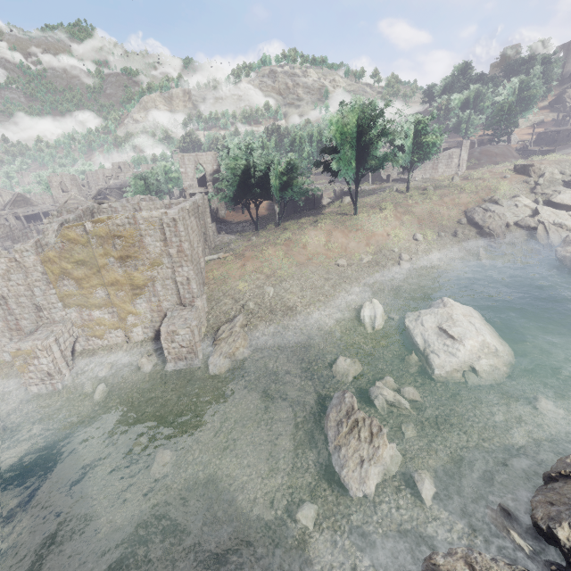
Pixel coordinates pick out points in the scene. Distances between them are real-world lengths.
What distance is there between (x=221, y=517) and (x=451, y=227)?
3586cm

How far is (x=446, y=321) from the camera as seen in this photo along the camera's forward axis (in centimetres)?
1952

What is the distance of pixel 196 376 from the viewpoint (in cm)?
1906

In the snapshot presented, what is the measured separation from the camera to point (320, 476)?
1249 centimetres

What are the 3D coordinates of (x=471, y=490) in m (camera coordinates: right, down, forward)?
(7.30, 8.03, 11.20)

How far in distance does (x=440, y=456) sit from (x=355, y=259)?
800 inches

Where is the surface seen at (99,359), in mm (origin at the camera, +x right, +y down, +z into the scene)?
(-13856, 5549, 21266)

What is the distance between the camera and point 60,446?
52.4ft

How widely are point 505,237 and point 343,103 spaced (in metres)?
23.6

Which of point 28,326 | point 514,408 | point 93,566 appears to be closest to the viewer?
point 93,566

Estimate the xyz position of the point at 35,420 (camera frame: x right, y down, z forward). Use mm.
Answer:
(-15381, 8307, 17547)

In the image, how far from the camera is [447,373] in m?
16.8

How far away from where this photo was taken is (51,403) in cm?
1852

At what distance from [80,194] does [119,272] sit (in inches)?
2845

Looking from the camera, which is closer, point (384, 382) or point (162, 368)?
point (384, 382)

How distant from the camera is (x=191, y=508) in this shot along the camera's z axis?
12.2 m

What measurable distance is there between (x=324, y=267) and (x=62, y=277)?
71.0 feet

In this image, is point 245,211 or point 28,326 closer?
point 28,326

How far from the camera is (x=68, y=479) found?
47.0 feet

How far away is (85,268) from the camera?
1994 cm

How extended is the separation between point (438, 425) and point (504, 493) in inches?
136

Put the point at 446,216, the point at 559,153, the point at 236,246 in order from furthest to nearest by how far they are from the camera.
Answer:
1. the point at 559,153
2. the point at 446,216
3. the point at 236,246

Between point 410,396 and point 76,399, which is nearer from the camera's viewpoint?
point 410,396
